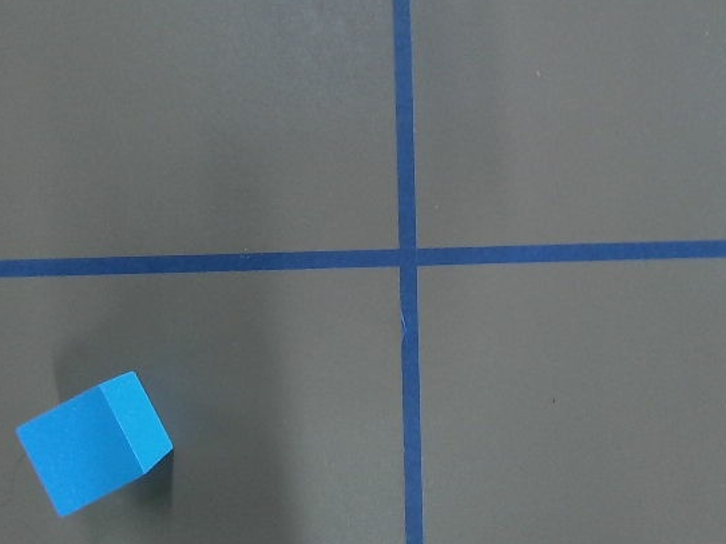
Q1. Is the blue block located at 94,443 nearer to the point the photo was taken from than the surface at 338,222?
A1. Yes.

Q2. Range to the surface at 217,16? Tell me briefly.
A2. About 14.2 in.

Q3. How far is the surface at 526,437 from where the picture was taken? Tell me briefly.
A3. Its depth is about 14.1 in.

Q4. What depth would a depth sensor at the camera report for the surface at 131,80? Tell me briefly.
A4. It's 14.1 in away.

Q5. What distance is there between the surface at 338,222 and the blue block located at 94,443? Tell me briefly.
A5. approx 6.8 in

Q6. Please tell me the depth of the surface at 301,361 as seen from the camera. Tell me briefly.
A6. About 14.0 in from the camera.

